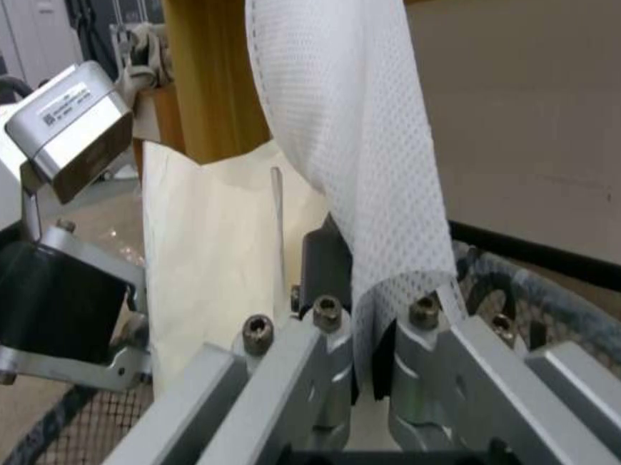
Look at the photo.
Q1. The surface at (527,261) from the surface at (183,60), distance? No need to be exact.
A1. 1279 mm

Q2. How far back from the lens is the surface at (203,11)? No need to be exact.
A2. 1328 mm

Q3. How far is the surface at (183,60) from where the picture was taken? No need to be exact.
A3. 1313 mm

Q4. What's the camera depth reading for the surface at (505,16)? No need to be exact.
A4. 903 mm

Q5. Estimate the distance from the camera to the surface at (171,139). No need to be exact.
A5. 1454 mm

Q6. What depth would a depth sensor at the camera report for the surface at (559,115)? No need to be exact.
A6. 865 mm

Q7. Tell me the distance between the camera and the surface at (534,234). No need to be exact.
A7. 969 mm

Q8. Could you estimate how far the surface at (527,261) is from the camera? No need to be exact.
A8. 985 mm

